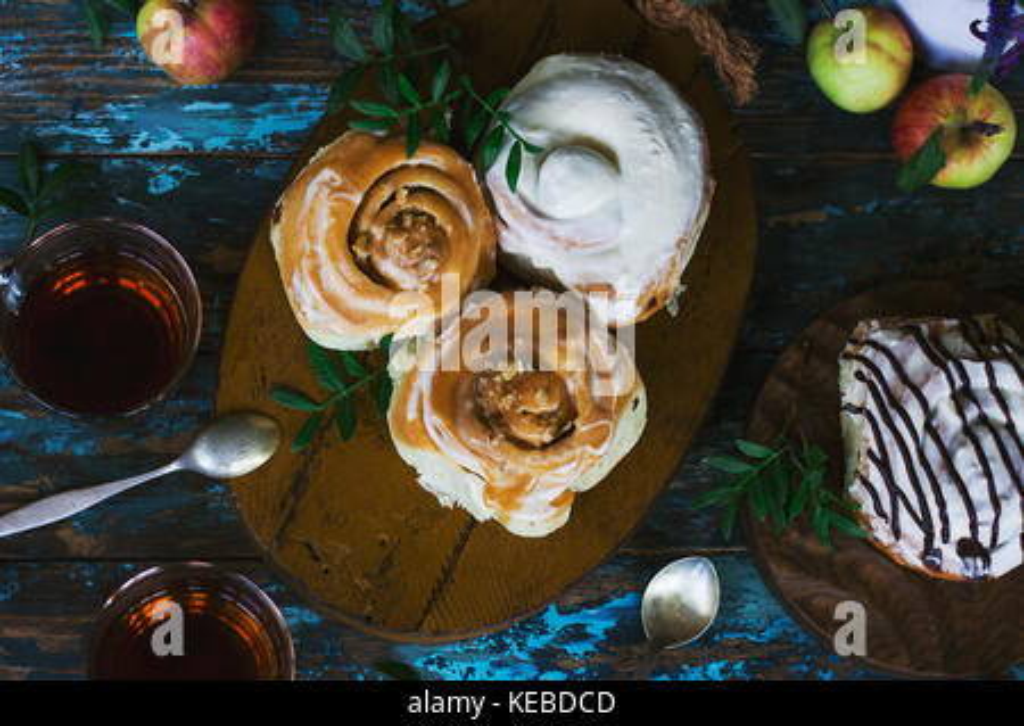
1. Hey, how wide's the cinnamon roll @ (604, 183), in cm?
10.8
2. How far should the jaws open to grab the silver spoon @ (676, 608), in cm?
3.2
3. Hey, how wide's the leafy sprig @ (779, 488), in cm?
3.6
